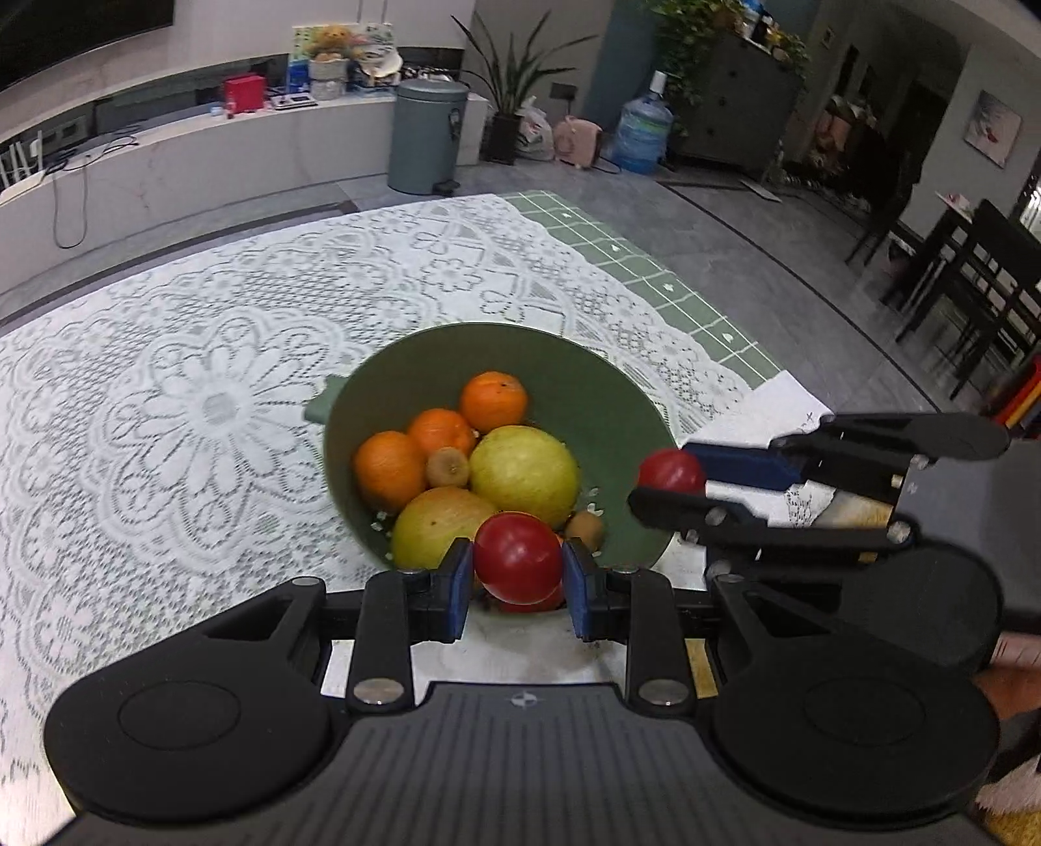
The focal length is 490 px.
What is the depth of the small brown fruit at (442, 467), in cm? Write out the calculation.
Actual span ≈ 2.5 cm
Endpoints: (426, 467), (468, 467)
Apparent span = 468 − 426 = 42 px
Distance = focal length × actual span ÷ apparent span = 490 × 2.5 ÷ 42 = 29.2 cm
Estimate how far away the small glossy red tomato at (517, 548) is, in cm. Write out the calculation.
Actual span ≈ 2.9 cm
Endpoints: (517, 513), (517, 604)
Apparent span = 604 − 513 = 91 px
Distance = focal length × actual span ÷ apparent span = 490 × 2.9 ÷ 91 = 15.6 cm
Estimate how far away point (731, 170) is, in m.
2.849
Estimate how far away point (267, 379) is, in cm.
35.5
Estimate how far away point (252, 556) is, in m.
0.262
